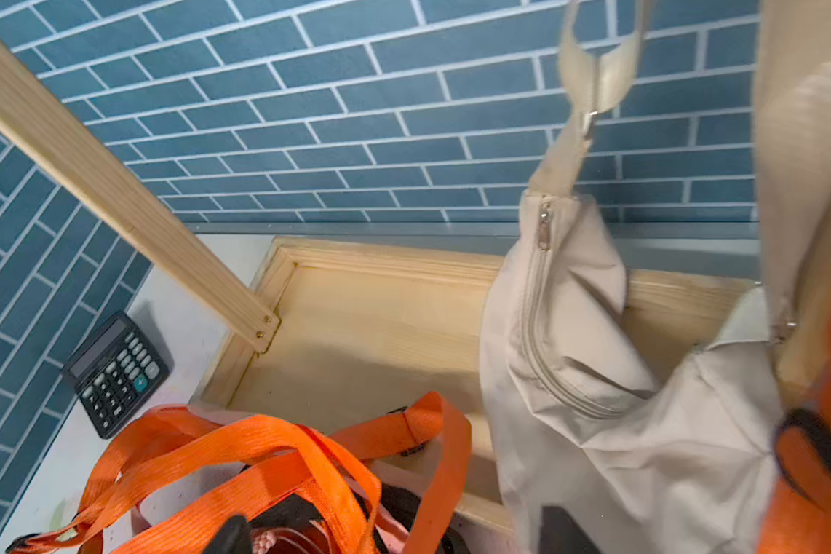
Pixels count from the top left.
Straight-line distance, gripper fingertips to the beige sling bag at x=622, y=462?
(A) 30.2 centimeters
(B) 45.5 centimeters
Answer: (A)
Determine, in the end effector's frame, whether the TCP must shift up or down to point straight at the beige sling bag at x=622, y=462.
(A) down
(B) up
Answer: (A)
